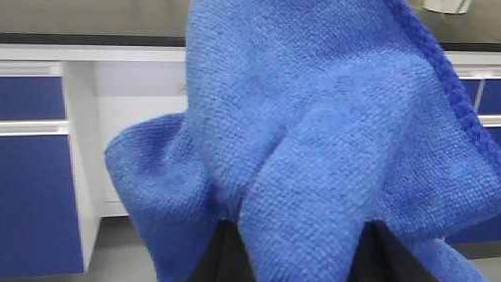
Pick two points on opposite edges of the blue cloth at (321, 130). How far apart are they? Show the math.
Physical size ≈ 9.7 cm
Edges: (112, 178), (469, 97)
Apparent size = √((469 − 112)² + (178 − 97)²) = 366 px
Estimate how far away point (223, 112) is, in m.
0.12
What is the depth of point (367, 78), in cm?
12.3
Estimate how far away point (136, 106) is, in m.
1.59
